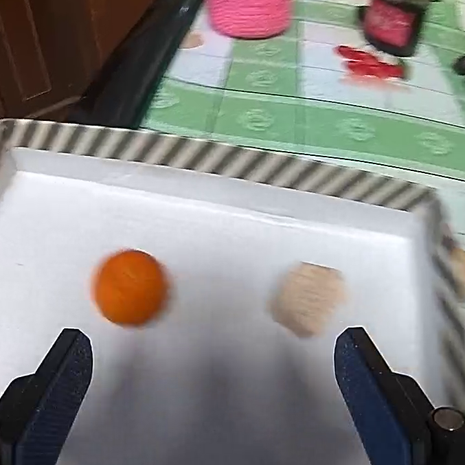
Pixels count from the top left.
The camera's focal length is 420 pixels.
Prompt: To be placed on the small round brown-orange fruit @ (128, 286), does the dark bottle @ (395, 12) have to go down or up in the frame?
Response: Down

Prompt: To bring the dark bottle to the small round brown-orange fruit @ (128, 286), should the robot move it toward the left or the right side of the image?
Response: Left

Prompt: Is the width of the small round brown-orange fruit @ (128, 286) greater than 0.063 meters?
Response: No

Prompt: The dark bottle stays put while the small round brown-orange fruit @ (128, 286) is moved to it. Is that move closer to the camera or farther from the camera?
Response: Farther

